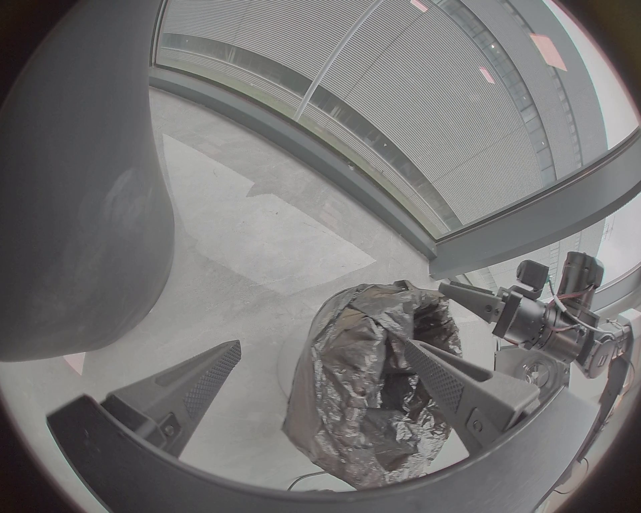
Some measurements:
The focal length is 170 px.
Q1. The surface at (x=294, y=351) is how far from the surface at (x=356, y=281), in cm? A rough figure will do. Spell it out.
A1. Twenty-three centimetres.

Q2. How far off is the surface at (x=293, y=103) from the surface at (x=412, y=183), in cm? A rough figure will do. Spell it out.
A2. Forty-six centimetres.

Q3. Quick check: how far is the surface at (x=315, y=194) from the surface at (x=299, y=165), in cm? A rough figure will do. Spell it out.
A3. Eleven centimetres.

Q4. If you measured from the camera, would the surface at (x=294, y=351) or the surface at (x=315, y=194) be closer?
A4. The surface at (x=294, y=351).

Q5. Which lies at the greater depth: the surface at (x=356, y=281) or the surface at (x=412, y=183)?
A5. The surface at (x=412, y=183).

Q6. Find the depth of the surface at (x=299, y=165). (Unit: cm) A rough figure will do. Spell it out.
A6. Forty-eight centimetres.

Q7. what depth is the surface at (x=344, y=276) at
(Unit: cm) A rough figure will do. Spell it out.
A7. Forty-three centimetres.

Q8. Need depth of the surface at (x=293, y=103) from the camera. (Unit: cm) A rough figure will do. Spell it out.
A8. Forty centimetres.

